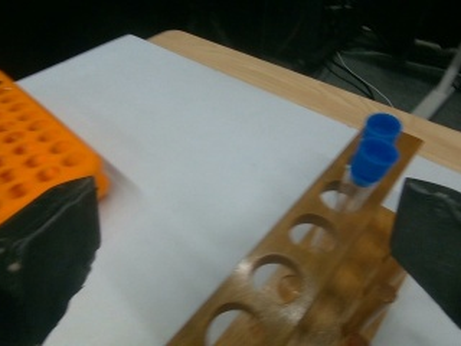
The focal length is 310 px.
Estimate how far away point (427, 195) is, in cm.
7.5
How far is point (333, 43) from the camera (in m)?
1.666
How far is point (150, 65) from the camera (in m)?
0.456
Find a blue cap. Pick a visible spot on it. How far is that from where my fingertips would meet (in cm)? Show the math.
Where the fingertips would meet: at (237, 191), depth ≈ 11.2 cm
Blue cap: at (375, 157), depth ≈ 13.4 cm
Ahead = object depth - fingertip depth = 13.4 - 11.2 = 2.2 cm
Right of the fingertips ≈ 6.1 cm
Down from the fingertips ≈ -1.3 cm
Straight-line distance = sqrt(ahead^2 + right^2 + down^2) = sqrt(2.2^2 + 6.1^2 + (-1.3)^2) = 6.6 cm
